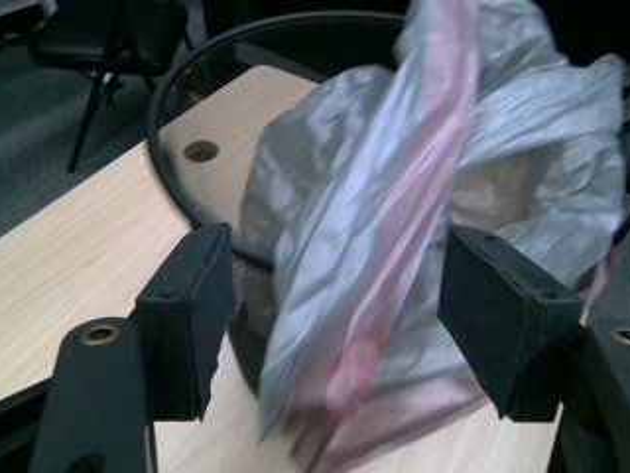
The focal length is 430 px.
Q1. Tell me the distance from the camera to the point at column 241, row 152. Answer in mm. Just the number.
A1. 611

Q2. In the actual world, the point at column 14, row 176 is how far from the point at column 268, row 105, in mm? Just the number.
A2. 1236

Q3. What depth would a depth sensor at the camera report for the point at column 213, row 115, in mm? Just the number.
A3. 666

Q4. What is the distance between the point at column 213, row 115 and the point at column 93, row 292, measured point to point, in mm? Just the number.
A4. 340

Q5. How much greater is the camera distance to the point at column 268, row 105 than to the point at column 93, row 292, in mm? Just the number.
A5. 238

Q6. Depth-wise, the point at column 14, row 176 or the point at column 154, row 300: which comes first?
A6. point at column 154, row 300

